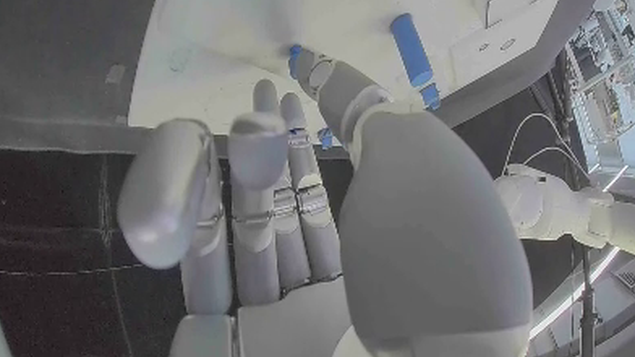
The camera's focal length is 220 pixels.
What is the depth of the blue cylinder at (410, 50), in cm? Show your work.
Actual size ≈ 4.3 cm
Opposite edges: (398, 16), (423, 83)
Size in the image = √((423 - 398)² + (83 - 16)²) = 72 px
Distance from the camera = focal length × actual size / size in the image = 220 × 4.3 / 72 = 13.1 cm
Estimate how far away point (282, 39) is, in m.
0.136
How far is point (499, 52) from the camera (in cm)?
25.5
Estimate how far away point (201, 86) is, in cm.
14.5
